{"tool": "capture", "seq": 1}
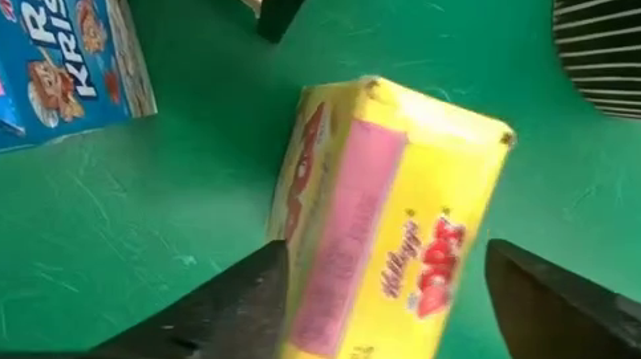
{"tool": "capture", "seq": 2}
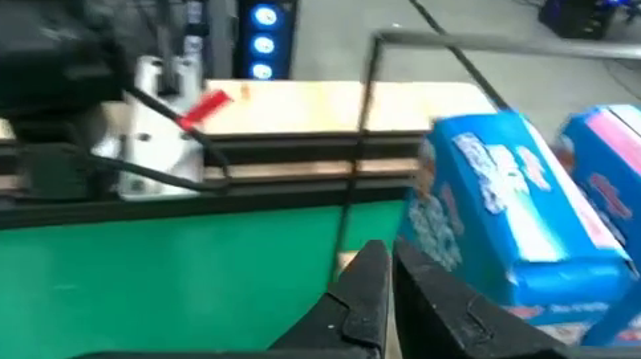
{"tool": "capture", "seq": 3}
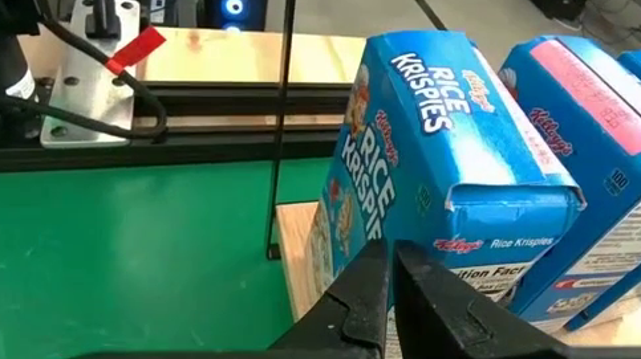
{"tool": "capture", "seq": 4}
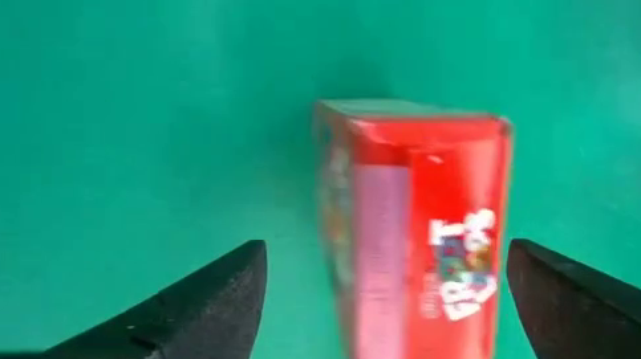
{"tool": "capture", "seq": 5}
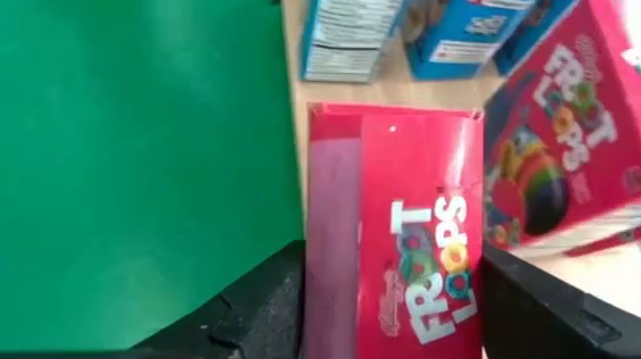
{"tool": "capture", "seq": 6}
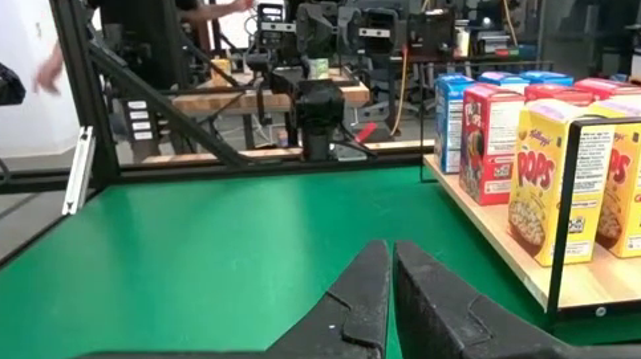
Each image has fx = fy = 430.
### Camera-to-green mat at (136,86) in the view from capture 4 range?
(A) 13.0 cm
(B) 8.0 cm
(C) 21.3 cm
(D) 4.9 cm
(C)

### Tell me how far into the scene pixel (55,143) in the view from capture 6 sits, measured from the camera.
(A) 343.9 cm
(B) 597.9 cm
(A)

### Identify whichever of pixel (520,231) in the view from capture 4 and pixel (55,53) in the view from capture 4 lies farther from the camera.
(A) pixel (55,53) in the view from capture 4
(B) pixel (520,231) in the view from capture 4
(B)

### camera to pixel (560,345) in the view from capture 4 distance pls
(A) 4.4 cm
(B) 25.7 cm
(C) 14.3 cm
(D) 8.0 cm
(D)

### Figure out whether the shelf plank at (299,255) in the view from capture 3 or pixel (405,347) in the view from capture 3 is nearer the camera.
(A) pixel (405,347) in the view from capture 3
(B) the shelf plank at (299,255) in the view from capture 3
(A)

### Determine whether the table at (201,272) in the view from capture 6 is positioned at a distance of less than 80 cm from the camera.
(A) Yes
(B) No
(A)

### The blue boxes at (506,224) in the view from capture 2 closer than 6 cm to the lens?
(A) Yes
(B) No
(B)

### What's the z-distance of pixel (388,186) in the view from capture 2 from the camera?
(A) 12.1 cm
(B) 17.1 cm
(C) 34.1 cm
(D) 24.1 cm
(C)

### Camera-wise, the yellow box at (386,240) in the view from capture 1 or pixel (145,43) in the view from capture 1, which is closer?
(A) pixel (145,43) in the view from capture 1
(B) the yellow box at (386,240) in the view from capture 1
(B)

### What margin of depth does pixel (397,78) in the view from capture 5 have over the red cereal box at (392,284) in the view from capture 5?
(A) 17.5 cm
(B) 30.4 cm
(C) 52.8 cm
(A)

